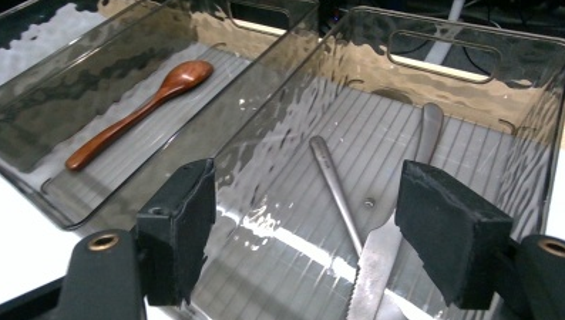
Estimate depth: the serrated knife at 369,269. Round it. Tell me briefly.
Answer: Its depth is about 8 in.
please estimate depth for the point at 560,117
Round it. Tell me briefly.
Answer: About 7 in.
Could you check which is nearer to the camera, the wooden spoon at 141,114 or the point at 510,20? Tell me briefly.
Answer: It's the wooden spoon at 141,114.
